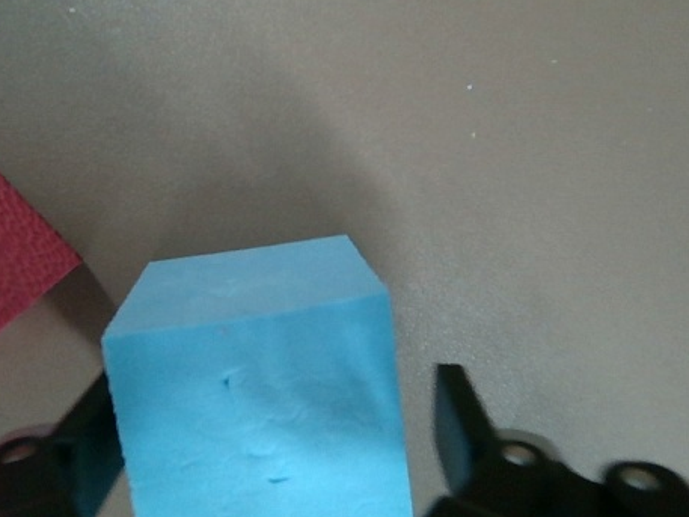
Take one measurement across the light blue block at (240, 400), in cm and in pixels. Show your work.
Actual span ≈ 6.0 cm
Endpoints: (116, 413), (397, 384)
Span in pixels = √((397 − 116)² + (413 − 384)²) = 282 px
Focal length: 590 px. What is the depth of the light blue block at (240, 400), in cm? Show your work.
Distance = focal length × actual span ÷ span in pixels = 590 × 6.0 ÷ 282 = 12.6 cm
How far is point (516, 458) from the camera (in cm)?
10.8
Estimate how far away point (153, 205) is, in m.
0.175
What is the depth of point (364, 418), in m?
0.127
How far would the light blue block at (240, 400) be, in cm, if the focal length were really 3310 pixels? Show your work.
Distance = focal length × actual span ÷ span in pixels = 3310 × 6.0 ÷ 282 = 70.4 cm
